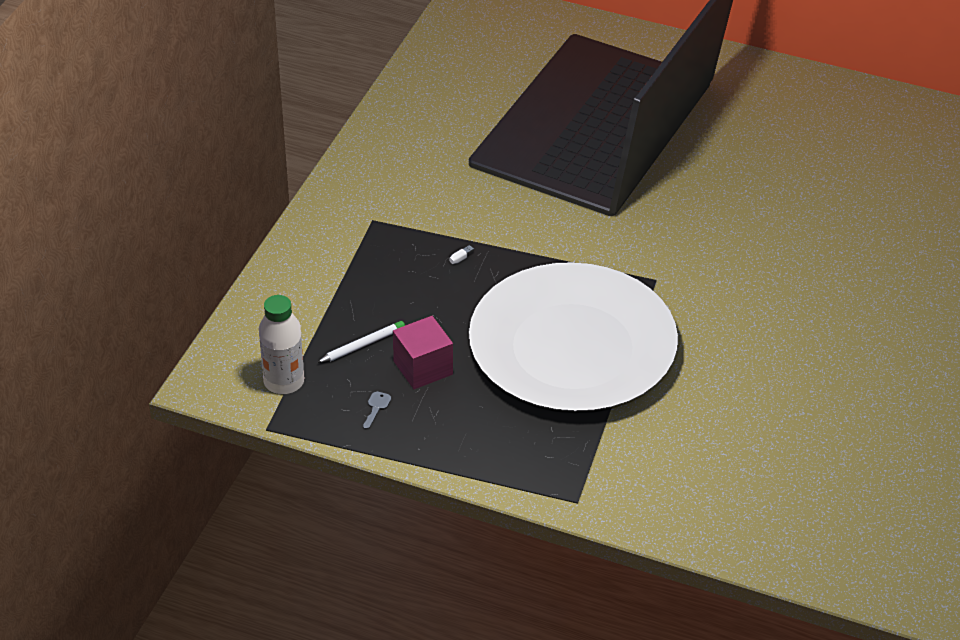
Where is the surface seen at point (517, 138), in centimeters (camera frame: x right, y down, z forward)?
(4.8, -23.2, 270.1)

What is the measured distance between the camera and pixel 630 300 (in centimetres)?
248.5

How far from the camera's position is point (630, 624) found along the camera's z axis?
3345mm

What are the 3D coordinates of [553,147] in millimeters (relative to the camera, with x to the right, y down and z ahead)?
(93, -219, 2687)

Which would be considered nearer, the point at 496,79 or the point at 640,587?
the point at 496,79

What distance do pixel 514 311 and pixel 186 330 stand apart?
2.812 ft

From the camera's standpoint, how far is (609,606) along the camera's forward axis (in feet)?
11.057

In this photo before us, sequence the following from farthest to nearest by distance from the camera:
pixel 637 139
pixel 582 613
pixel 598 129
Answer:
pixel 582 613 → pixel 598 129 → pixel 637 139

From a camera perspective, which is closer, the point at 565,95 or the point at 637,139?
the point at 637,139

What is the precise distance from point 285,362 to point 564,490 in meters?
0.344

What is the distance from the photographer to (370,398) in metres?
2.385

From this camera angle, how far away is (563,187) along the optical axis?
263.4cm

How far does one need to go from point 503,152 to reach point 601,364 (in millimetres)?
384

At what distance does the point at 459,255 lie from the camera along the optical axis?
254.3 cm

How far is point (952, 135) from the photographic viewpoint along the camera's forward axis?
2730mm

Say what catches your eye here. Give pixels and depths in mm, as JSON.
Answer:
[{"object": "bottle", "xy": [281, 346], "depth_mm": 2340}, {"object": "pen", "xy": [361, 342], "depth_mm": 2439}]

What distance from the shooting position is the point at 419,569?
3421mm

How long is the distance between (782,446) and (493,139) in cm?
60.3
